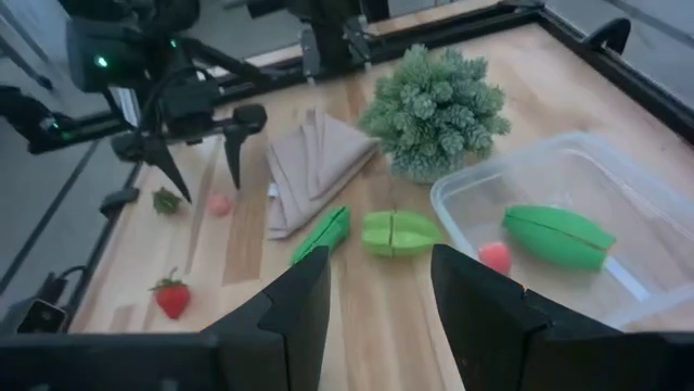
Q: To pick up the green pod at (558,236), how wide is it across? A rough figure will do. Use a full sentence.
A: The width of the green pod at (558,236) is 5 cm.
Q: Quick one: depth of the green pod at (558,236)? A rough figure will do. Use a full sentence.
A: The depth of the green pod at (558,236) is 30 cm.
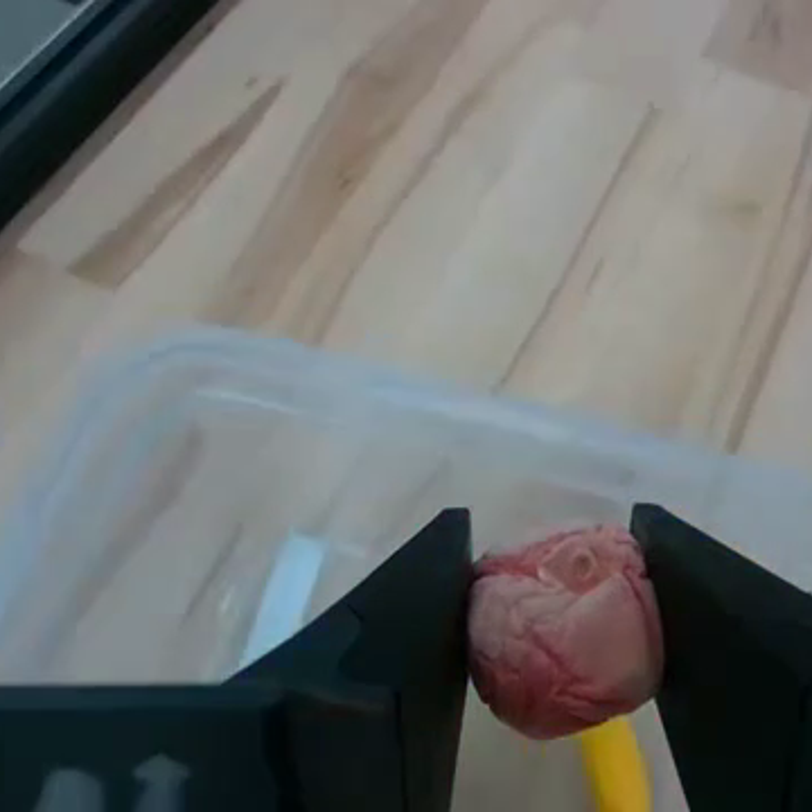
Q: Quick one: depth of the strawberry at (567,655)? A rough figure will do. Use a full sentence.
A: The depth of the strawberry at (567,655) is 8 cm.
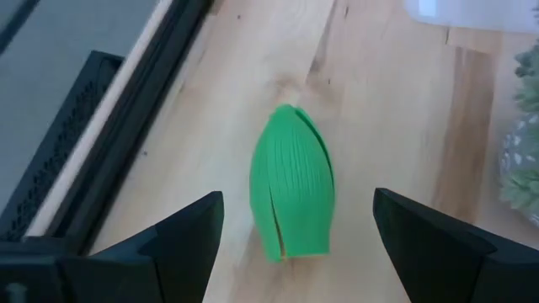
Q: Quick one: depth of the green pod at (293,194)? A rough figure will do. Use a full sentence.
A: The depth of the green pod at (293,194) is 14 cm.
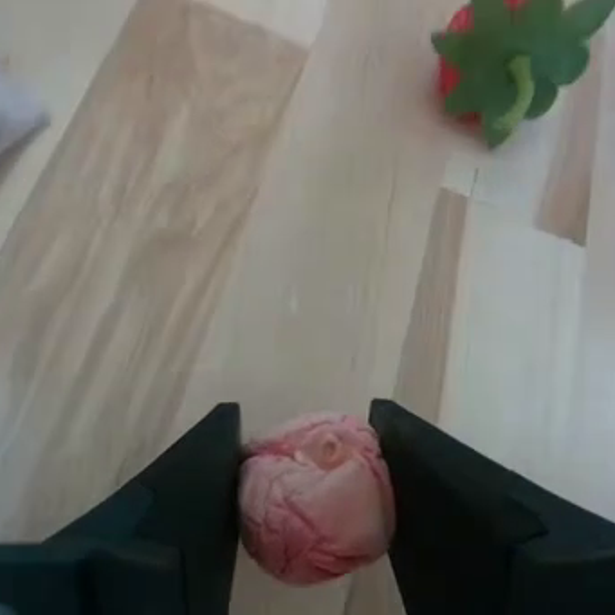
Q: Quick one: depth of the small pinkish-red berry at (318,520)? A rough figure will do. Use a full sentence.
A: The depth of the small pinkish-red berry at (318,520) is 8 cm.
